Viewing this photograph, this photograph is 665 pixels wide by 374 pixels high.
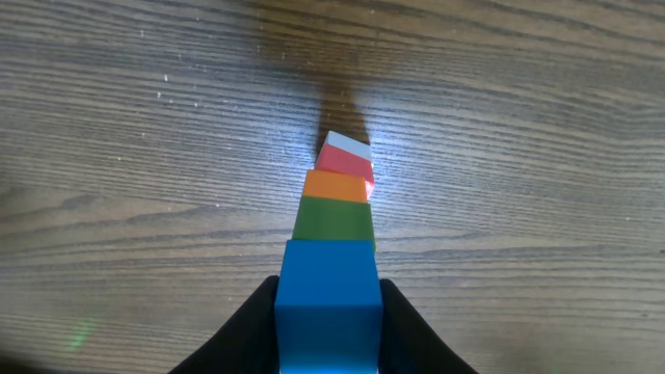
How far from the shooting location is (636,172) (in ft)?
0.659

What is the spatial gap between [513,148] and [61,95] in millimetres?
256

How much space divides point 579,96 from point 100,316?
1.182 feet

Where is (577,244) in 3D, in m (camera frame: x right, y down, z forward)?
(0.164, 0.036, 0.224)

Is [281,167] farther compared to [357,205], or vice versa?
[281,167]

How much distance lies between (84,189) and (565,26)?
0.287 meters

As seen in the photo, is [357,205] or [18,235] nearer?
[357,205]

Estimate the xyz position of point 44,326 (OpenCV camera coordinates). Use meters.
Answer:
(-0.233, 0.111, 0.275)

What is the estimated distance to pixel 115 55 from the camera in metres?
0.177

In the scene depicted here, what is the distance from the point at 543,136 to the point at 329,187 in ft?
0.450

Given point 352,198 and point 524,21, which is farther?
point 524,21

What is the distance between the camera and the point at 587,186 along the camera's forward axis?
0.205 meters

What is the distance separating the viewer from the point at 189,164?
20.4cm

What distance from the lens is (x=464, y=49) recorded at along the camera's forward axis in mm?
171

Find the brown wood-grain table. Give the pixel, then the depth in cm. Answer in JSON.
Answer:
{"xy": [126, 156], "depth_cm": 20.3}

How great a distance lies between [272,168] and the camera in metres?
0.204

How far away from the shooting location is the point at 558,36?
16.8 centimetres

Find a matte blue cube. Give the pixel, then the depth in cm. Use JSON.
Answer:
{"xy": [327, 296], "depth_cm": 8.1}

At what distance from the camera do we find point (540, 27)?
166mm
